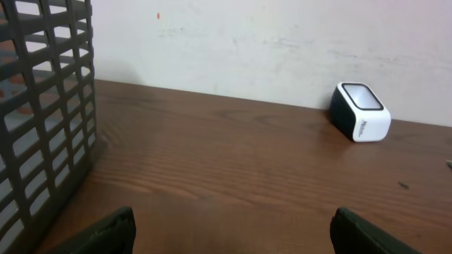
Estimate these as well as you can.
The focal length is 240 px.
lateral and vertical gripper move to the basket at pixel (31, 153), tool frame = left: 0.17m; down: 0.03m
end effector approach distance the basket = 0.10m
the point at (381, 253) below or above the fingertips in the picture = below
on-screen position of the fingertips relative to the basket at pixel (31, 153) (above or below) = below
